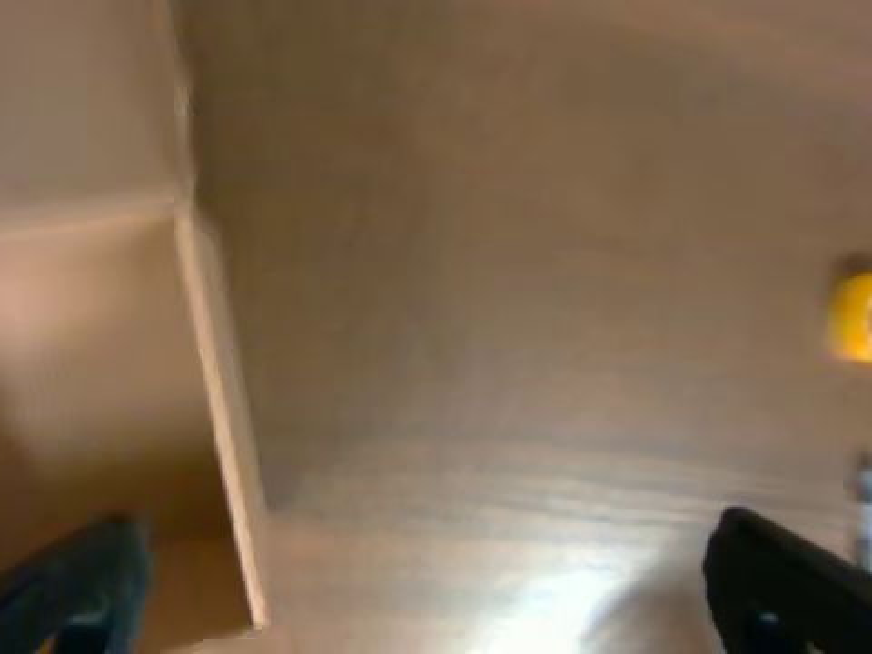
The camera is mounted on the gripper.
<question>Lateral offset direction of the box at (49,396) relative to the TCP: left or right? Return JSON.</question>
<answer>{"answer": "left"}</answer>
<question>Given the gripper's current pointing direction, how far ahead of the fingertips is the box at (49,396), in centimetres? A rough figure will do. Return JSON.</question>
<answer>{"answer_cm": 14}</answer>
